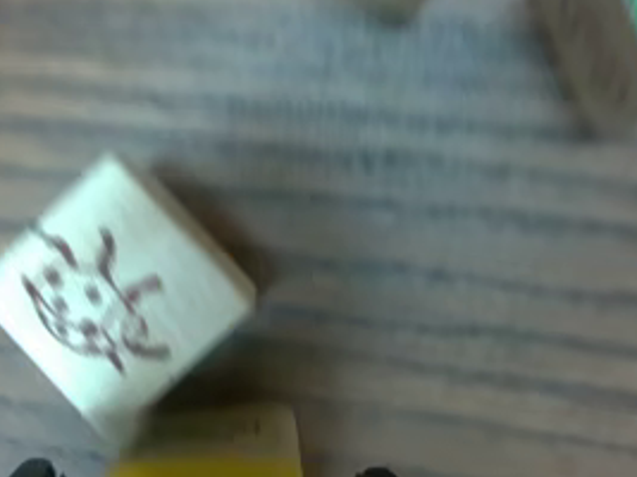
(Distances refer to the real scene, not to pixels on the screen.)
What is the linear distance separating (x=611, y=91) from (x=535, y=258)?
3.2 centimetres

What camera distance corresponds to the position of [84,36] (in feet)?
0.453

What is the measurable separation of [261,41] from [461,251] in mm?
53

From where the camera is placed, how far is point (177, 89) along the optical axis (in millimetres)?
139

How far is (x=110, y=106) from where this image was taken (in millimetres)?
139

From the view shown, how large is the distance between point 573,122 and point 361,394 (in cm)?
6.2

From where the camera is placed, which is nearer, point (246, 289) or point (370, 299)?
point (246, 289)

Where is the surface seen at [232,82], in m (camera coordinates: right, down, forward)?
(-0.016, -0.029, 0.140)

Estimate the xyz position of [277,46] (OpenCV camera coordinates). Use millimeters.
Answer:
(-8, -35, 141)

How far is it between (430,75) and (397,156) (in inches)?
0.62

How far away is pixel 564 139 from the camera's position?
0.145 m

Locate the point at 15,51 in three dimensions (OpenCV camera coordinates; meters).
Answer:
(-0.056, -0.035, 0.137)

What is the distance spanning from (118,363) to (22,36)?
0.219 ft

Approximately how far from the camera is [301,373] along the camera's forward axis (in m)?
0.142

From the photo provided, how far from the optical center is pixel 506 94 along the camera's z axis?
14.4cm

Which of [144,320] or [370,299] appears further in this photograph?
[370,299]

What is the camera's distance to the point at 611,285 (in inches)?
5.74

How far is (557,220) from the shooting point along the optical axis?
145 mm

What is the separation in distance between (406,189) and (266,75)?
3.3 cm

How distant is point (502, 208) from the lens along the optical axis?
0.144 meters

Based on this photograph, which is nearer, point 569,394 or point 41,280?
point 41,280
